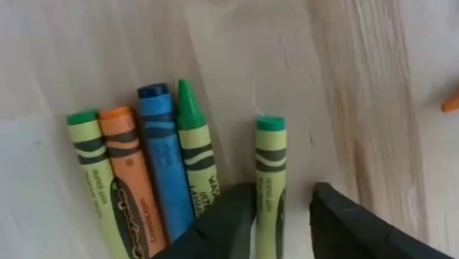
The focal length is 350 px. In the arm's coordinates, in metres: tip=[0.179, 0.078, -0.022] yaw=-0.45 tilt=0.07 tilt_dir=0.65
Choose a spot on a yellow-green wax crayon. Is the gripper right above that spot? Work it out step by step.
Yellow-green wax crayon: pixel (269, 181)
Going straight down, the gripper lands at: (287, 202)
Error right in the image ≈ -0.006 m
Error up in the image ≈ 0.010 m
Image right, in the arm's axes = (cos(yaw), sin(yaw)) = (cos(-0.45), sin(-0.45)) = (0.900, -0.435)
Image up, in the arm's axes = (-sin(yaw), cos(yaw)) = (0.435, 0.900)
Move = error right · image right + error up · image up = -0.006 · (0.900, -0.435) + 0.010 · (0.435, 0.900) = (-0.001, 0.012) m
New position = tip + move = (0.179, 0.078) + (-0.001, 0.012) = (0.178, 0.090) m
Distance to move = √((-0.001)² + 0.012²) = 0.012 m
Lined up (within 0.02 m)? 0.012 < 0.02, so yes
